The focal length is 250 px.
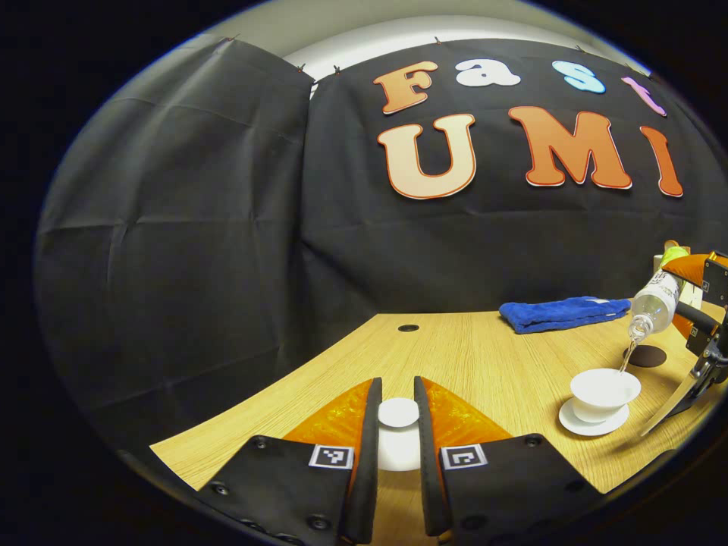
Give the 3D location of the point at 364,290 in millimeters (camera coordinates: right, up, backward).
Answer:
(1, -71, -851)

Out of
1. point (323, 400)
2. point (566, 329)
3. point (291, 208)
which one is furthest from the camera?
point (291, 208)

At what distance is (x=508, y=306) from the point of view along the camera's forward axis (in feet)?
1.894

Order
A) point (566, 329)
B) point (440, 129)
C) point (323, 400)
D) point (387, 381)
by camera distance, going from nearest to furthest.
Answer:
point (323, 400), point (387, 381), point (566, 329), point (440, 129)

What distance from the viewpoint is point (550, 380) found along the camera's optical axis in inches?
10.08

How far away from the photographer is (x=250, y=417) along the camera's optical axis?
258 mm

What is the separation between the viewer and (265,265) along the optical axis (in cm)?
65.7

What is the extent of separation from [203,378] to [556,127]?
123.0 centimetres

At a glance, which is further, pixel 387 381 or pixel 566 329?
pixel 566 329

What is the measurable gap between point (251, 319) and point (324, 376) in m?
0.304

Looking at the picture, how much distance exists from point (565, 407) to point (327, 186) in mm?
940

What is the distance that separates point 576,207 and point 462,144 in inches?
16.11

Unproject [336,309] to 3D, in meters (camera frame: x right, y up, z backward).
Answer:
(-0.105, -0.155, -0.891)

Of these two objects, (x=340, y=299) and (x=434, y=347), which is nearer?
(x=434, y=347)

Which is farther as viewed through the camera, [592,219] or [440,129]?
[440,129]

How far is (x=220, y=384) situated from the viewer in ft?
1.549

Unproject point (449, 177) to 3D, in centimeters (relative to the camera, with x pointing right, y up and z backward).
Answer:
(25.0, 33.3, -64.9)

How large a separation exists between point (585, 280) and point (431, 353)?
0.537m

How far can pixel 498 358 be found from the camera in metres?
0.385

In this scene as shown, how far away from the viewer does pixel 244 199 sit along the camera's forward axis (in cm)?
59.8

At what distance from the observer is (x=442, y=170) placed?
2.153 ft

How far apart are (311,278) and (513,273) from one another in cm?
68.0

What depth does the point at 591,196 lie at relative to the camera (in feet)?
1.414
